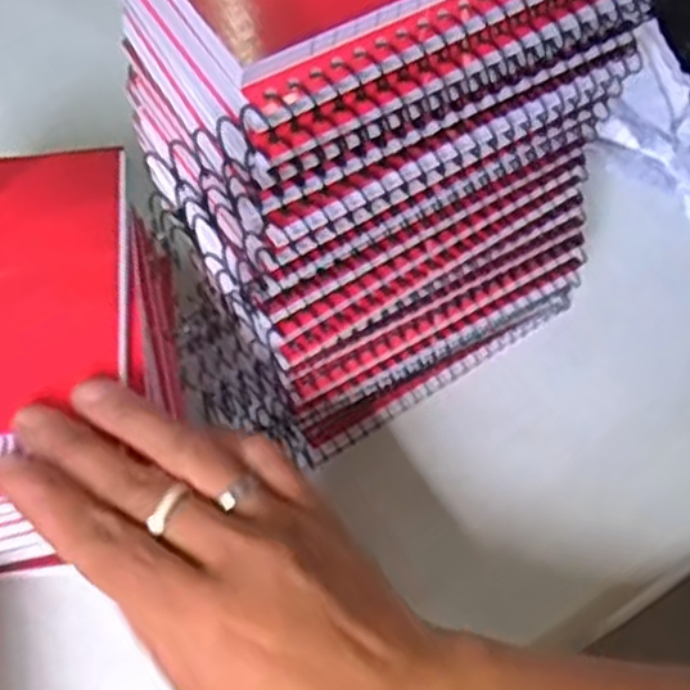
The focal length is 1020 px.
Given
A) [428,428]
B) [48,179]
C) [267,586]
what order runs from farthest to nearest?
[428,428], [48,179], [267,586]

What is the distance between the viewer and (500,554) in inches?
15.44

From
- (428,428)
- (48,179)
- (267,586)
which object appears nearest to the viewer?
(267,586)

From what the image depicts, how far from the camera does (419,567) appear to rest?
0.391 metres

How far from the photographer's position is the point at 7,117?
48.0 cm

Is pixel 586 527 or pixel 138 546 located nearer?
pixel 138 546

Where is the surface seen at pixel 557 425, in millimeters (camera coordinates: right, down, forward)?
(86, 33, 415)

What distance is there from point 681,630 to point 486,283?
81.3 centimetres

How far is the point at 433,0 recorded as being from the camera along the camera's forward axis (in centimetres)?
25.0

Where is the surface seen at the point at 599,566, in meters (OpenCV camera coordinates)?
(0.097, 0.084, 0.392)

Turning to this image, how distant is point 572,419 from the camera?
41.7 centimetres

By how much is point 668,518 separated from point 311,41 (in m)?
0.254

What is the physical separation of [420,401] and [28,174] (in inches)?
6.91

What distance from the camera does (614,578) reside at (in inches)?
15.35

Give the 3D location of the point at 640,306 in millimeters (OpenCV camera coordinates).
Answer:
(128, -17, 439)

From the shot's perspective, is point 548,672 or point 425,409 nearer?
point 548,672

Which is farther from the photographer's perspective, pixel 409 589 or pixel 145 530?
pixel 409 589

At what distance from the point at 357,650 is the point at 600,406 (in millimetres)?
176

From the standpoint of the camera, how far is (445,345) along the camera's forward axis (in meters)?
0.390

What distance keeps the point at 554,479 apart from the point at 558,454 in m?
0.011

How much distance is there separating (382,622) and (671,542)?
150 mm

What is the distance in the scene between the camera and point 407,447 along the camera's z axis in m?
0.409

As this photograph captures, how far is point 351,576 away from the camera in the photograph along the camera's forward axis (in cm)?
30.7
